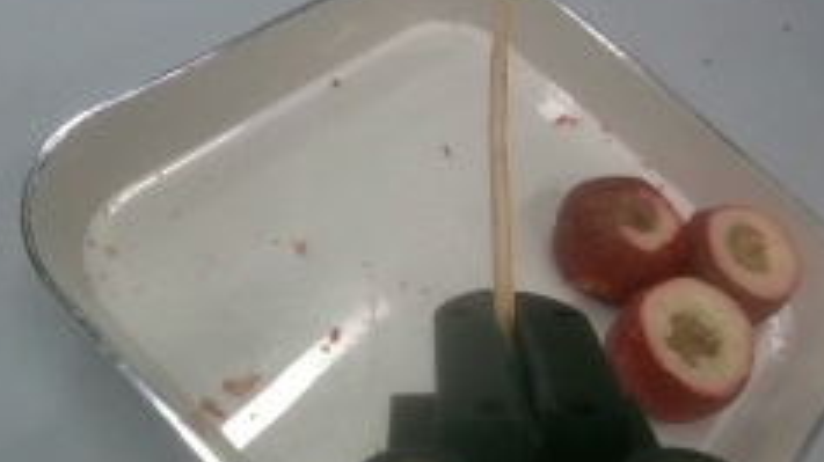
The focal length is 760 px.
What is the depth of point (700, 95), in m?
0.234
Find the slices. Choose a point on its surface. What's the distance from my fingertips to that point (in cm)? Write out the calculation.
Where the fingertips would meet: at (495, 359), depth ≈ 11.4 cm
Slices: at (679, 286), depth ≈ 16.5 cm
Ahead = object depth − fingertip depth = 16.5 − 11.4 = 5.1 cm
Right of the fingertips ≈ 4.5 cm
Down from the fingertips ≈ -1.2 cm
Total distance = √(ahead² + right² + down²) = √(5.1² + 4.5² + (-1.2)²) = 6.9 cm
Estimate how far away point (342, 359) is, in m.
0.156
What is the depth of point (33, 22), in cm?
17.8
